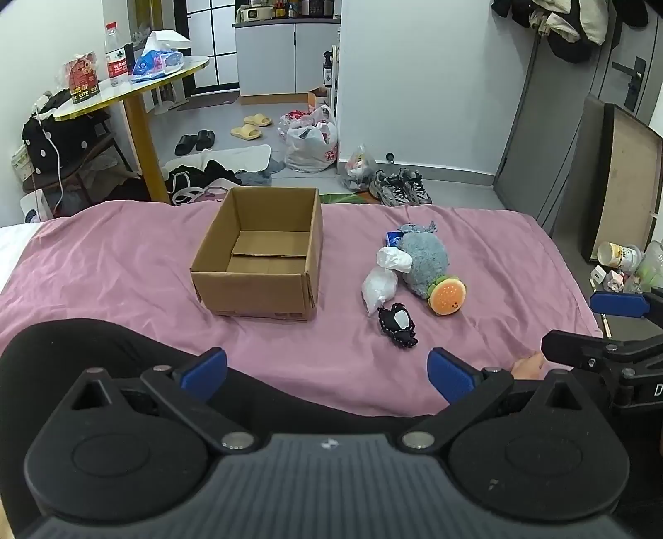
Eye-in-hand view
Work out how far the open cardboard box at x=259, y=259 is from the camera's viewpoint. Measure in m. 0.516 metres from the camera.
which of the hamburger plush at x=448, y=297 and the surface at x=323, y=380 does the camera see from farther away The hamburger plush at x=448, y=297 is further.
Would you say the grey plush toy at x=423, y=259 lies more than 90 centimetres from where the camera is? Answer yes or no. No.
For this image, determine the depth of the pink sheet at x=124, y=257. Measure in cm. Maybe 51.8 centimetres.
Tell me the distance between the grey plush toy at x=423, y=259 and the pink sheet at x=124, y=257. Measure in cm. Roughly 55.0 centimetres.
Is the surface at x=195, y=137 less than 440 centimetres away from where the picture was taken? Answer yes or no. Yes.
